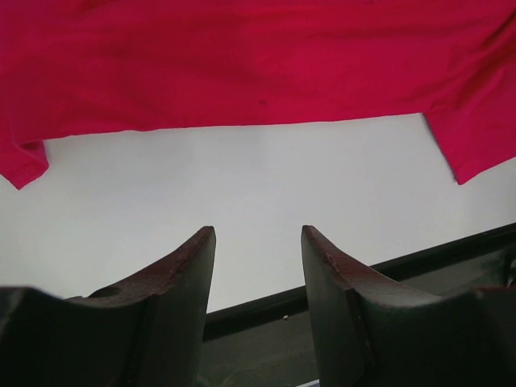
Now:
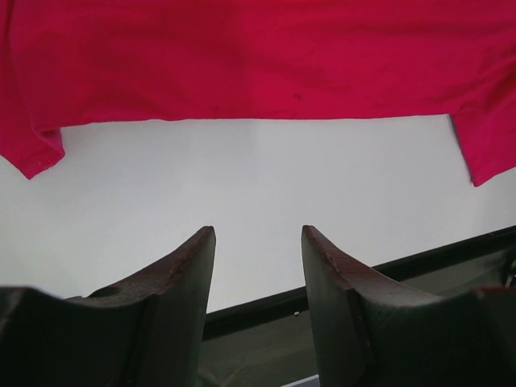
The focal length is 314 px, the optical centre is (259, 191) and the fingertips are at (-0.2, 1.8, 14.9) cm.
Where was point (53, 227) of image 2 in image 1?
[44, 233]
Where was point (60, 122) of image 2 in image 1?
[38, 136]
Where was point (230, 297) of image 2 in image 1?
[229, 298]
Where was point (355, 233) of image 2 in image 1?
[345, 233]
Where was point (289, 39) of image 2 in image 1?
[256, 50]
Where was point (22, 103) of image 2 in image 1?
[7, 120]
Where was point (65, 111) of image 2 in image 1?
[44, 126]
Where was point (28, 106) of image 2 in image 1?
[11, 122]
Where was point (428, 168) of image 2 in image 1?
[407, 167]
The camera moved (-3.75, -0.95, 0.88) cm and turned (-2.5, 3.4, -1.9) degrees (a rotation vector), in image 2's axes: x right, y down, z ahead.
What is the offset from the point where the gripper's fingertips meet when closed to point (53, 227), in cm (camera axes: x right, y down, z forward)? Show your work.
Match in image 1: (44, 233)
Lens distortion: small
With the camera's turn undone = (44, 233) rotated by (2.5, -3.4, 1.9) degrees = (15, 213)
Disparity in x = 15 − 53 = -38 px
Pixels from centre = 15 − 259 = -244 px
Depth = (focal length × move right − pixels from centre × move ahead) ÷ disparity = (314 × (-3.75) − (-244) × 0.88) ÷ (-38) = (-1177.5 − (-214.72)) ÷ (-38) = -962.78 ÷ (-38) = 25.3 cm
Right of the camera = (x − centre x) × depth ÷ focal length = (53 − 259) × 25.3 ÷ 314 = -16.6 cm
Down from the camera = (y − centre y) × depth ÷ focal length = (227 − 191) × 25.3 ÷ 314 = 2.9 cm
Offset = (right, down, depth) − fingertips = (-16.6, 2.9, 25.3) − (-0.2, 1.8, 14.9) = (-16.4, 1.1, 10.4) cm
Between the fingers? no
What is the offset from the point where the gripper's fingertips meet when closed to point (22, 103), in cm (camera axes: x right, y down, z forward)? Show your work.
Match in image 1: (7, 120)
Lens distortion: small
With the camera's turn undone = (7, 120) rotated by (2.5, -3.4, 1.9) degrees = (-26, 92)
Disparity in x = -26 − 22 = -48 px
Pixels from centre = -26 − 259 = -285 px
Depth = (focal length × move right − pixels from centre × move ahead) ÷ disparity = (314 × (-3.75) − (-285) × 0.88) ÷ (-48) = (-1177.5 − (-250.8)) ÷ (-48) = -926.7 ÷ (-48) = 19.3 cm
Right of the camera = (x − centre x) × depth ÷ focal length = (22 − 259) × 19.3 ÷ 314 = -14.6 cm
Down from the camera = (y − centre y) × depth ÷ focal length = (103 − 191) × 19.3 ÷ 314 = -5.4 cm
Offset = (right, down, depth) − fingertips = (-14.6, -5.4, 19.3) − (-0.2, 1.8, 14.9) = (-14.4, -7.2, 4.4) cm
Between the fingers? no
